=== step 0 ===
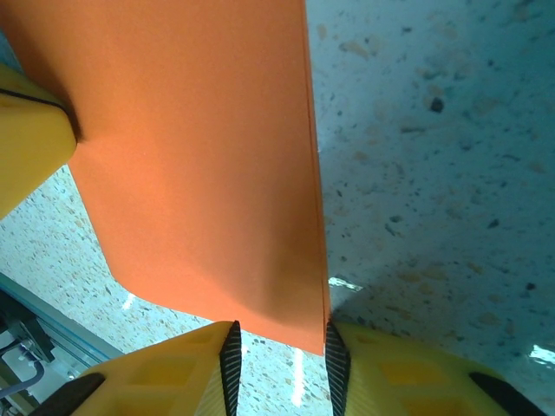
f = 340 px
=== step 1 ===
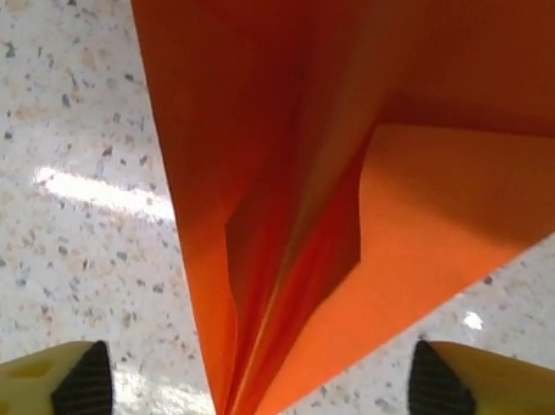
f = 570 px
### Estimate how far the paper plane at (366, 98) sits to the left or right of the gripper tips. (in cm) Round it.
2 cm to the right

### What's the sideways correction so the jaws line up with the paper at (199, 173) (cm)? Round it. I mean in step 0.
2 cm to the left

